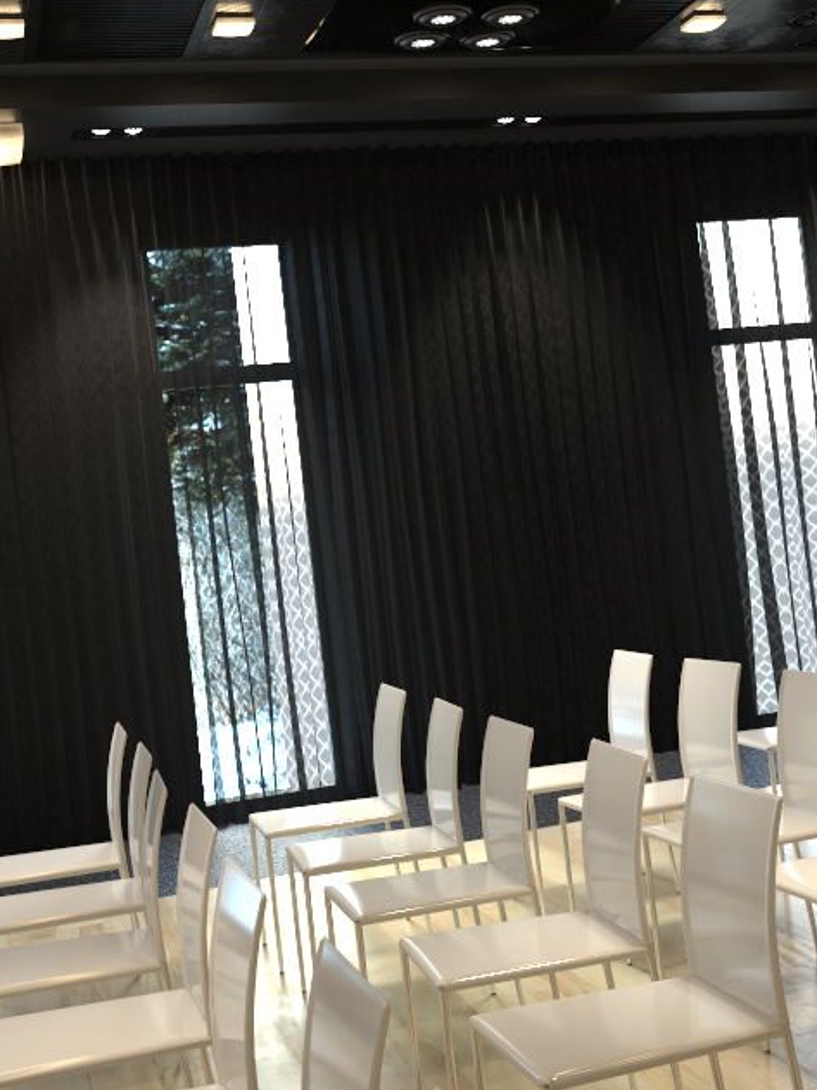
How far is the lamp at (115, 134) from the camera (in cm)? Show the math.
Opposite edges: (73, 134), (157, 132)
Physical span ~ 41.5 cm
Span in the image = sqrt((157 - 73)**2 + (134 - 132)**2) = 84 px
Focal length ~ 1530 px
Depth = focal length * physical span / span in the image = 1530 * 41.5 / 84 = 755.9 cm
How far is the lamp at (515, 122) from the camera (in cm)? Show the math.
Opposite edges: (485, 122), (553, 121)
Physical span ~ 36.7 cm
Span in the image = sqrt((553 - 485)**2 + (122 - 121)**2) = 68 px
Depth = focal length * physical span / span in the image = 1530 * 36.7 / 68 = 825.8 cm
